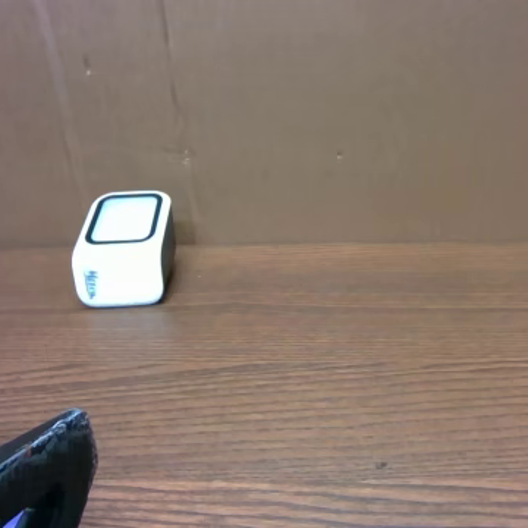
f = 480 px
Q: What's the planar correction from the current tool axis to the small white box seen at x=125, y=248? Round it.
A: Left by 20 cm, down by 12 cm
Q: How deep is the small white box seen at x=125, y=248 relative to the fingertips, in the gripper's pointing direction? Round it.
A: 37 cm
